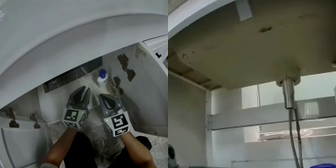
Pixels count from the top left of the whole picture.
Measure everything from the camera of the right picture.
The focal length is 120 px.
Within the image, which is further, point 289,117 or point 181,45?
point 289,117

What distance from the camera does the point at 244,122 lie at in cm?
54.5

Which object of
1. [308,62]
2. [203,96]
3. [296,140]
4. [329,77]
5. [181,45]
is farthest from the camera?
[203,96]

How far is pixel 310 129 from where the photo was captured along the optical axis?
0.584 meters

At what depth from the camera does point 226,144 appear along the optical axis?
582 millimetres

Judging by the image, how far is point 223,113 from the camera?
0.613 m

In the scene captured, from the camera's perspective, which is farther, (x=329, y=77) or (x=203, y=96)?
(x=203, y=96)

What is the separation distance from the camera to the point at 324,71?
0.365m

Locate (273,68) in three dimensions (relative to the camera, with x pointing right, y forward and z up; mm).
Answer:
(63, 368, 46)

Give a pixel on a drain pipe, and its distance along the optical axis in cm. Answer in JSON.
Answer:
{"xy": [288, 93], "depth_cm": 33.8}

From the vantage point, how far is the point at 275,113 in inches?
19.63

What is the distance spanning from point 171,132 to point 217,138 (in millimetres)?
245

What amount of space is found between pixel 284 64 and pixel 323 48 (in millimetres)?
110

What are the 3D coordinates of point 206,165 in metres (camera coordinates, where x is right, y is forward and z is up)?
(-0.252, 0.522, -0.401)

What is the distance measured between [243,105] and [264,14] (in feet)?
1.542

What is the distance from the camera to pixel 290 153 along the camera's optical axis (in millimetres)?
441

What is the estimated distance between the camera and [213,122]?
62.7 cm

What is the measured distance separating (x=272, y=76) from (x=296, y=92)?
28.5 centimetres
